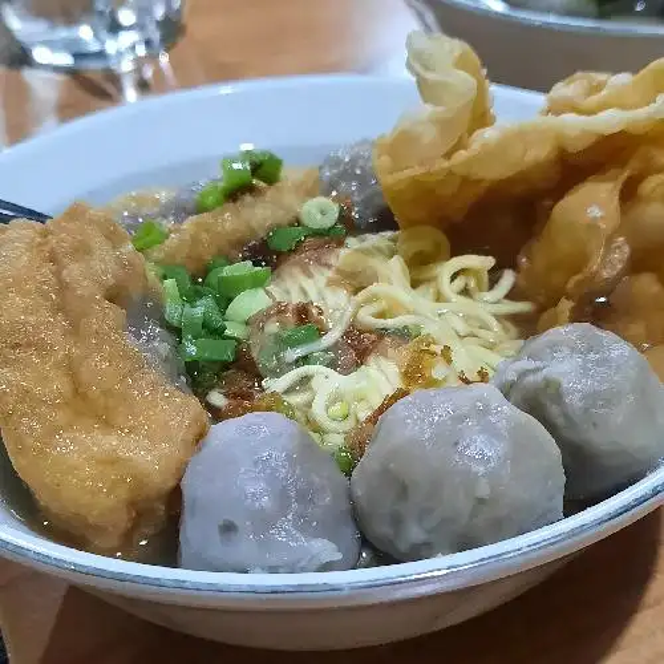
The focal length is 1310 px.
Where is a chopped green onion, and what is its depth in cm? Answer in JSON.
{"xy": [238, 278], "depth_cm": 31.8}
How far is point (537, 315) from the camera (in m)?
0.317
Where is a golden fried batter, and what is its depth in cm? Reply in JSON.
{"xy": [237, 223], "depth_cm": 33.5}
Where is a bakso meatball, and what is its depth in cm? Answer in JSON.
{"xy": [454, 473], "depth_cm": 23.6}
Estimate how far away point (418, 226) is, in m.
0.322
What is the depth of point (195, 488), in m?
0.244
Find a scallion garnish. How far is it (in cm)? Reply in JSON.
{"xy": [207, 349], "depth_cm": 29.6}
